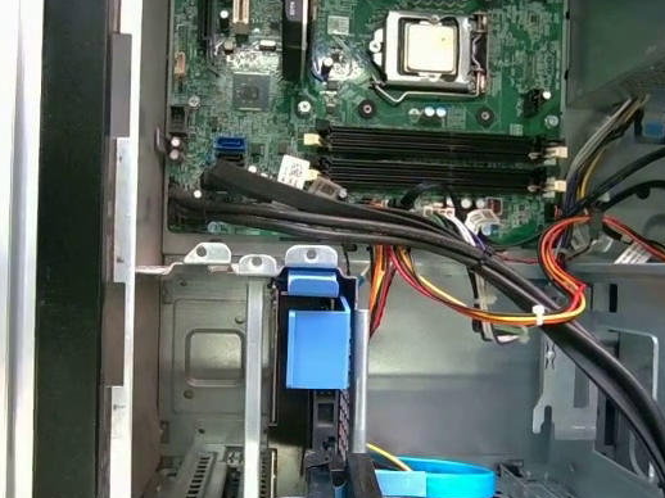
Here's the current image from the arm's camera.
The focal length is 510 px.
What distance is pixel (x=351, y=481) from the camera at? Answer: 126 mm
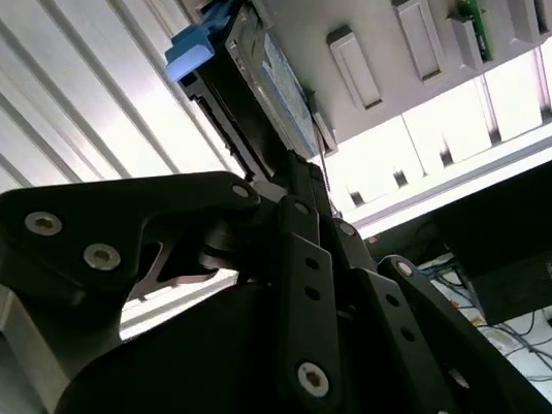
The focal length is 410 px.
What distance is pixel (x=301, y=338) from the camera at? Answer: 71 mm
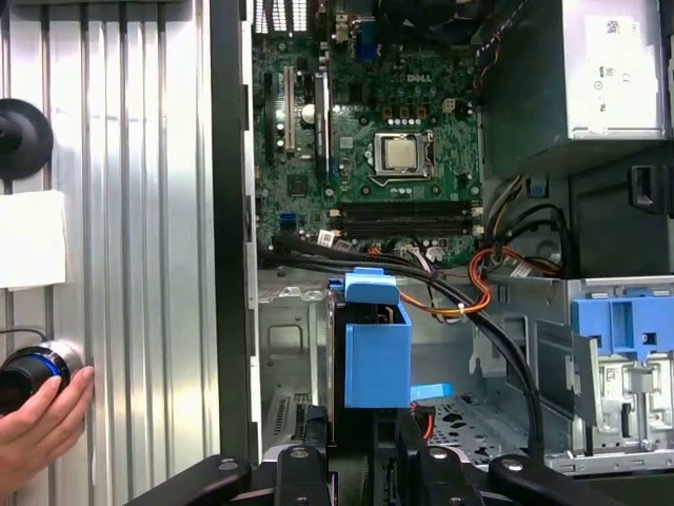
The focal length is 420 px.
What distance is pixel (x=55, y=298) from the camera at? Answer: 427 mm
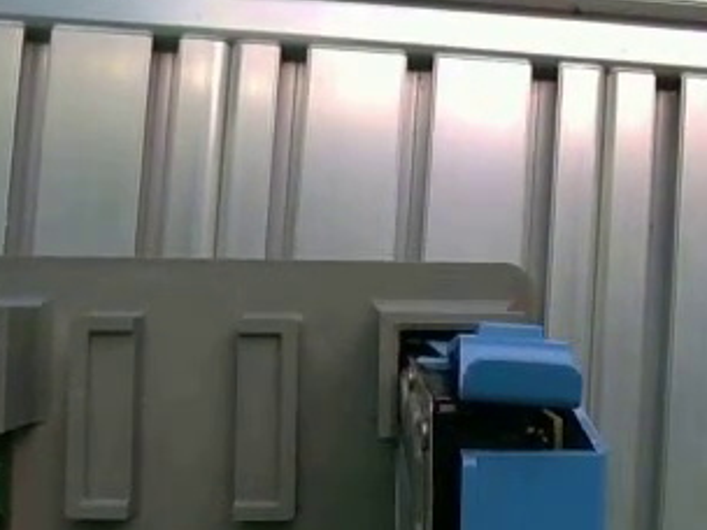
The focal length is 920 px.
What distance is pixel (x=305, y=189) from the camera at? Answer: 285 mm
